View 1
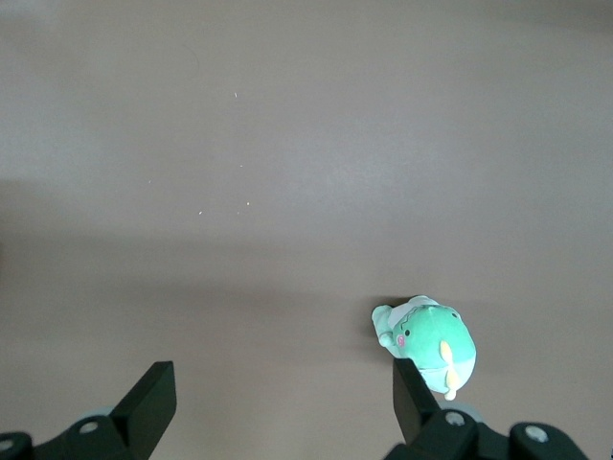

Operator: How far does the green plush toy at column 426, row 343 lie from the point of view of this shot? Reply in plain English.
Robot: Maybe 18.4 inches.
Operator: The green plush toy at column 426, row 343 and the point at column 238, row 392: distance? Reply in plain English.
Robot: roughly 14.1 inches
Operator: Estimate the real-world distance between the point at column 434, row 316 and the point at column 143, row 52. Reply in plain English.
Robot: It's about 23.7 inches.
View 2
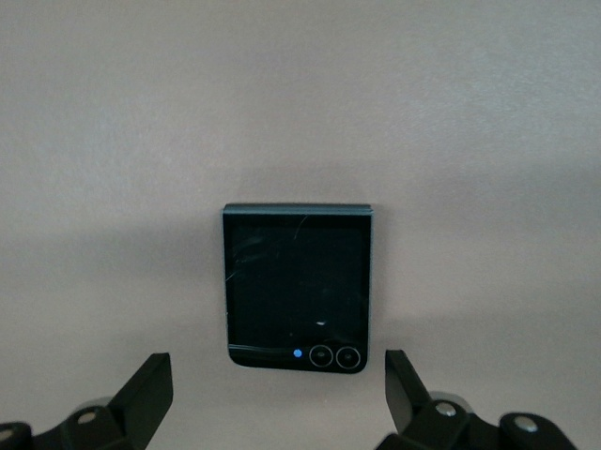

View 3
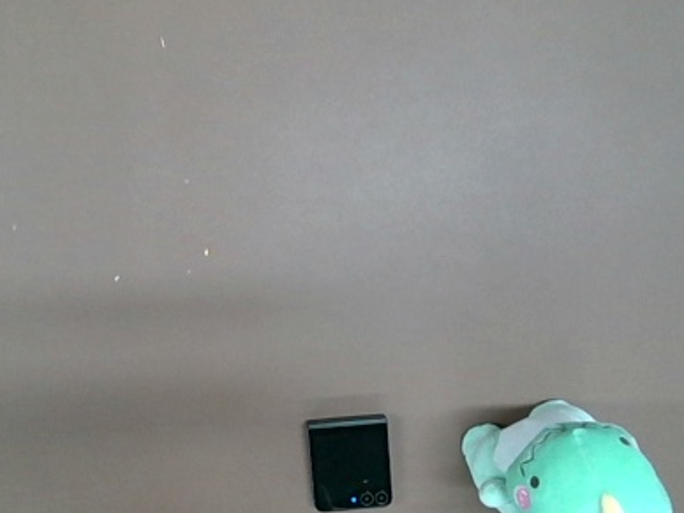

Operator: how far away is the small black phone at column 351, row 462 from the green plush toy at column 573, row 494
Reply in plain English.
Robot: About 8.4 inches, straight-line.
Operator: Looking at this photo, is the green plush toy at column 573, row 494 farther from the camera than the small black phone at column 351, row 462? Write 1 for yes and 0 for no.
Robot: 0
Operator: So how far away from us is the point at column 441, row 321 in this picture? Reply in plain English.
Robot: It's 23.8 inches away.
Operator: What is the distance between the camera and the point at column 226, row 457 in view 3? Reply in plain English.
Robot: Close to 23.8 inches.
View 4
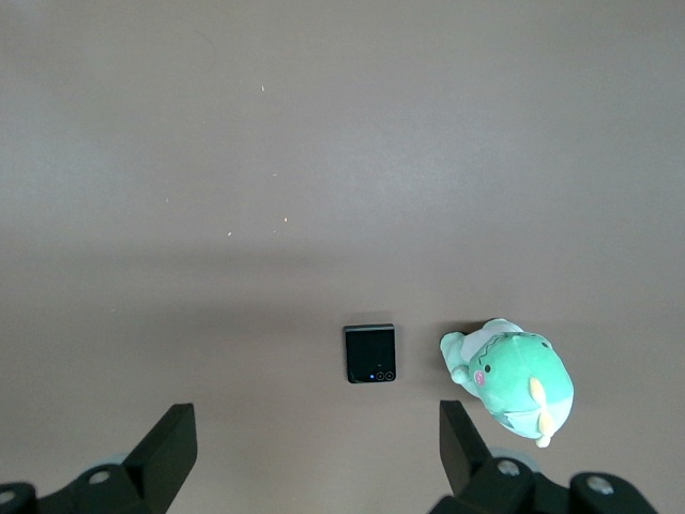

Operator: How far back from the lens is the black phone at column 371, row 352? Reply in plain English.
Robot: That's 23.2 inches.
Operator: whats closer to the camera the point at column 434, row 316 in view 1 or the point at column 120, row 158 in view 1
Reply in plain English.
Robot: It's the point at column 434, row 316 in view 1.
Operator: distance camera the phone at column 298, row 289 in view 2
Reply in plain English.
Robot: About 6.8 inches.
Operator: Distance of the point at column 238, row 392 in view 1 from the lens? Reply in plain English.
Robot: 25.6 inches or so.
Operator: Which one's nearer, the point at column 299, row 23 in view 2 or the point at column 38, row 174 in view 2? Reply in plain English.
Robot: It looks like the point at column 299, row 23 in view 2 is nearer.
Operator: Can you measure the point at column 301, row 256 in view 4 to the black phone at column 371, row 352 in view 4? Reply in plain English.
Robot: I'd say 6.6 inches.
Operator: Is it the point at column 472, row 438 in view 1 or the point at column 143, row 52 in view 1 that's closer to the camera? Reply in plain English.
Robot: I'd say the point at column 472, row 438 in view 1.
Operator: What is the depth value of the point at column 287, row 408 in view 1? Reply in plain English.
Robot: Roughly 25.8 inches from the viewpoint.
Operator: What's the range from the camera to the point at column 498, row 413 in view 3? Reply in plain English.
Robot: The camera is 24.1 inches from the point at column 498, row 413 in view 3.
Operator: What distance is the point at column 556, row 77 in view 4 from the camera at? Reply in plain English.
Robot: 21.9 inches.
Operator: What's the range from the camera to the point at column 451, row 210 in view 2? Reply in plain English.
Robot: It's roughly 6.9 inches from the lens.
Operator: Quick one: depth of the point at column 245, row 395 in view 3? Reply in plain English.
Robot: I'd estimate 23.7 inches.
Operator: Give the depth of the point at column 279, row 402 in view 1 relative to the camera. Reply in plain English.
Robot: Depth: 25.8 inches.
